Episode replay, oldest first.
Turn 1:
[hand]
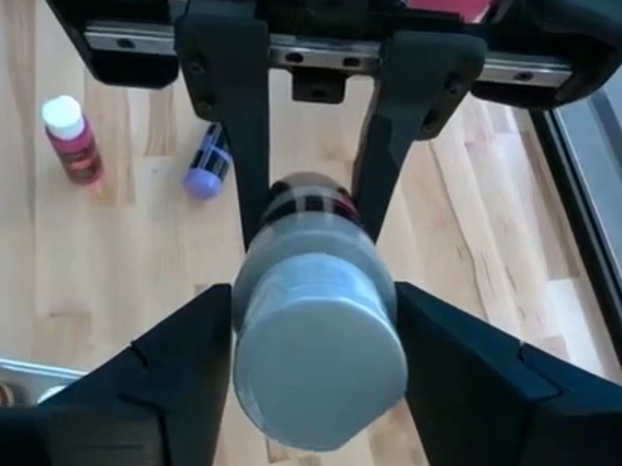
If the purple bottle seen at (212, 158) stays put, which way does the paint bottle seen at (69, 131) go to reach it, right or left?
right

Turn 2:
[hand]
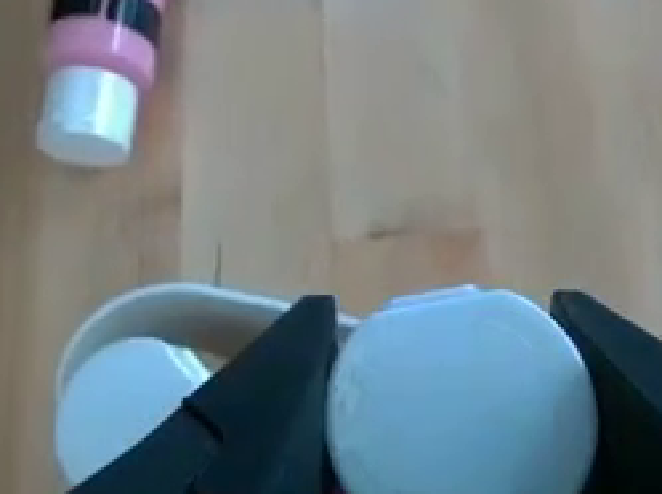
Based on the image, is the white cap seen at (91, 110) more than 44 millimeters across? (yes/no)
no

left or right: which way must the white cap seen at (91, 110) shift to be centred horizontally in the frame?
right

